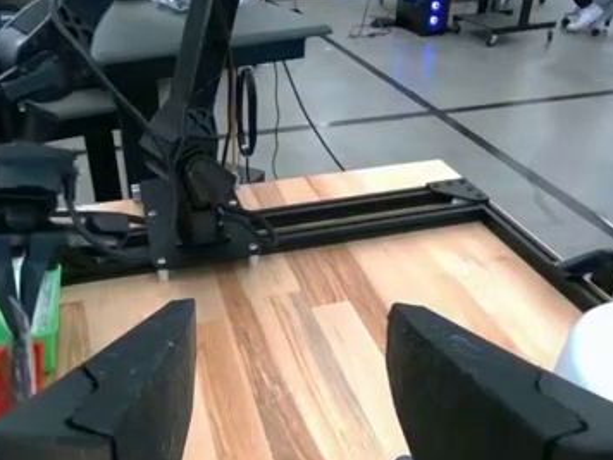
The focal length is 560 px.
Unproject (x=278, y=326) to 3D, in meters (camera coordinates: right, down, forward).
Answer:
(-0.031, 0.099, 0.578)

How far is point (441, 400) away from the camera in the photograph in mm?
85

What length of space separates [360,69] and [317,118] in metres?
1.072

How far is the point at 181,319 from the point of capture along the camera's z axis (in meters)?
0.092

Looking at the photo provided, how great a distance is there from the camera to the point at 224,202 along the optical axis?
64.4 cm

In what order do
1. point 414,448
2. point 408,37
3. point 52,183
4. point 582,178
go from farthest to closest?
1. point 408,37
2. point 582,178
3. point 52,183
4. point 414,448

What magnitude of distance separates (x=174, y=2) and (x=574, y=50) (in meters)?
4.531

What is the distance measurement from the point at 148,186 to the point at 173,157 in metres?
0.171

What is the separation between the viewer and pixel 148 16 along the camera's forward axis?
1.156 m

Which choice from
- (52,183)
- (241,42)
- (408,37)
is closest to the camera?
(52,183)

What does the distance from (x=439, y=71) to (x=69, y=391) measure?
4.536 metres

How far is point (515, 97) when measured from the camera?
3873 mm

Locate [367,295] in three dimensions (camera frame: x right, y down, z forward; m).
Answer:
(0.065, 0.072, 0.627)

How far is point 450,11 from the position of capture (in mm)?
5235

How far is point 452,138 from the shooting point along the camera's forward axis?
3.264m

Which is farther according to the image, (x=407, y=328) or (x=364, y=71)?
(x=364, y=71)

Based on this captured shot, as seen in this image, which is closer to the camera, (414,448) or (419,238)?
(414,448)

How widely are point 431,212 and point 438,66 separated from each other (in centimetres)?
398.3

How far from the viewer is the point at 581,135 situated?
11.041 feet

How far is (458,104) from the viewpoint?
3.723 metres

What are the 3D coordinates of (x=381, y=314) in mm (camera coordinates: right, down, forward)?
(76, 89, 603)

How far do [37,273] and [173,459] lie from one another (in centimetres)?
38.1

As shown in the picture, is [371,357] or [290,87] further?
[290,87]
